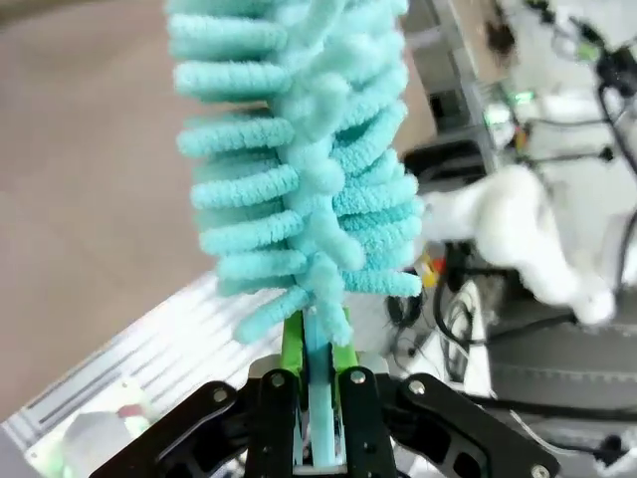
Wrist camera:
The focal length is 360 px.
ok so the point at (x=516, y=80) and the point at (x=502, y=133), which one is further away from the camera in this shot
Tell me briefly.
Answer: the point at (x=516, y=80)
Tell me how far into the scene the point at (x=470, y=277) sits, measured from the camera. (in centimeters) No need to be exact. Answer in a sentence.
Answer: I'd estimate 296 cm.
At what distance from the camera does the point at (x=343, y=142) appear (centimeters)? No need to be exact. Tell me briefly.
Answer: Looks like 11 cm.
Now find how far the point at (x=317, y=92) is from the point at (x=343, y=142). (in centimeters) No need to be exact. Tell me briefly.
Answer: 2 cm
Camera-to-point at (x=359, y=23) range (centimeters)? No need to be exact. Answer in a sentence.
Answer: I'd say 9 cm.
